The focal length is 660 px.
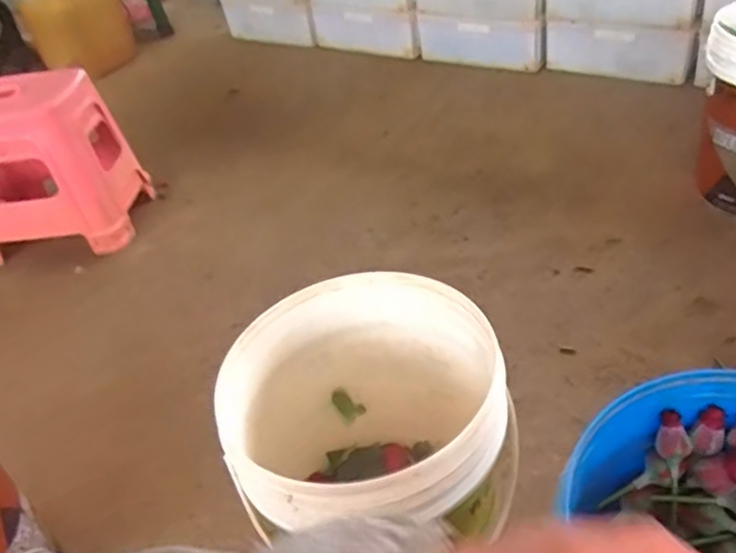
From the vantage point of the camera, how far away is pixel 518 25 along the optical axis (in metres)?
1.959

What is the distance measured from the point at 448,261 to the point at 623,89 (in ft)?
2.973

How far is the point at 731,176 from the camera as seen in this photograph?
130.7 cm

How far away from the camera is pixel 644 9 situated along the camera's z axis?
1711 mm

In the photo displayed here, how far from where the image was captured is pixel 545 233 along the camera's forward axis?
1.418 metres

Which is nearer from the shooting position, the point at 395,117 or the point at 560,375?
the point at 560,375

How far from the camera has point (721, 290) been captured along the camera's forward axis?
119.0 centimetres

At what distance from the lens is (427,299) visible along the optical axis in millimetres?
809

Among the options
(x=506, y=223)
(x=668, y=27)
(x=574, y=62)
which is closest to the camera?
(x=506, y=223)

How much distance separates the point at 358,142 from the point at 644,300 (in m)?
0.895

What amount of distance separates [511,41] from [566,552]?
1917mm

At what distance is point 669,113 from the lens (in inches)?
66.53

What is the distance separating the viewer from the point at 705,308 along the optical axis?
1.156 metres

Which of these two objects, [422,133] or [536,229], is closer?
[536,229]

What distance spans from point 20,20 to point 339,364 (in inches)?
78.59

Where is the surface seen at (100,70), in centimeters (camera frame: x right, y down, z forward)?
(-98.5, -76.3, 253.5)

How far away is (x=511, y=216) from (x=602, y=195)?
0.233 meters

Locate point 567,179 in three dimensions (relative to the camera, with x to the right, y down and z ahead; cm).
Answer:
(48.6, -23.5, 158.0)

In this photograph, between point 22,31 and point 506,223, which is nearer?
point 506,223

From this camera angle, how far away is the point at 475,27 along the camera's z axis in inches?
78.09

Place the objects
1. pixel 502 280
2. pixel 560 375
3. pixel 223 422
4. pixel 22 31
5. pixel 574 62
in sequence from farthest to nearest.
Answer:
pixel 22 31 → pixel 574 62 → pixel 502 280 → pixel 560 375 → pixel 223 422

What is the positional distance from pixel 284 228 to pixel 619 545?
1.254m

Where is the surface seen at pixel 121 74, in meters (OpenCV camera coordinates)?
(-0.891, -0.736, 2.489)
